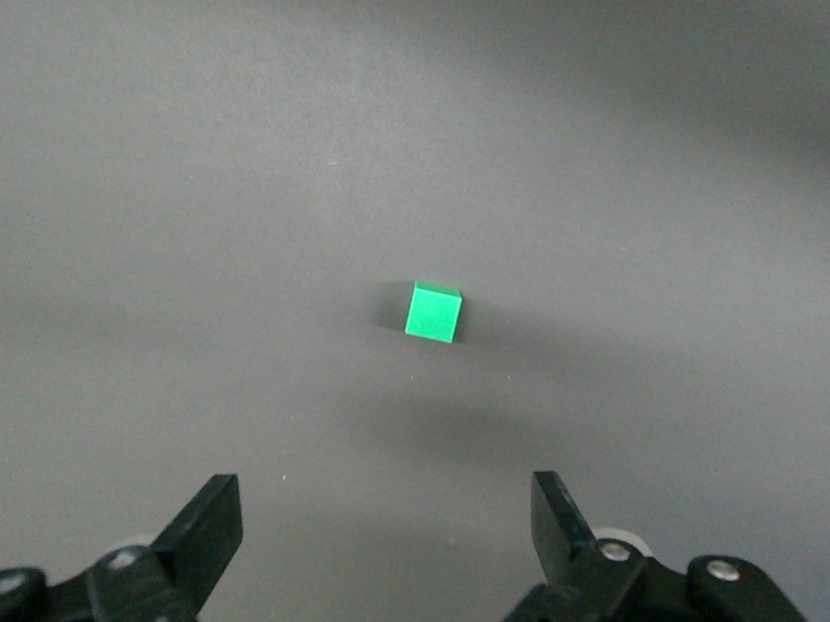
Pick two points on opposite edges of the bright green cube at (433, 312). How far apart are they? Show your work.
Real span ≈ 3.6 cm
Edge pixels: (409, 307), (458, 317)
Apparent span = √((458 - 409)² + (317 - 307)²) = 50 px
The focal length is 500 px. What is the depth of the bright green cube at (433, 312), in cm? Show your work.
Depth = focal length · real span / apparent span = 500 · 3.6 / 50 = 36.0 cm
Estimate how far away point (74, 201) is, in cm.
38.3
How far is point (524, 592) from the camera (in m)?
0.456
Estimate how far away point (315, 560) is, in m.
0.448
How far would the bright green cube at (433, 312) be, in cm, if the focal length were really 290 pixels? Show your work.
Depth = focal length · real span / apparent span = 290 · 3.6 / 50 = 20.9 cm
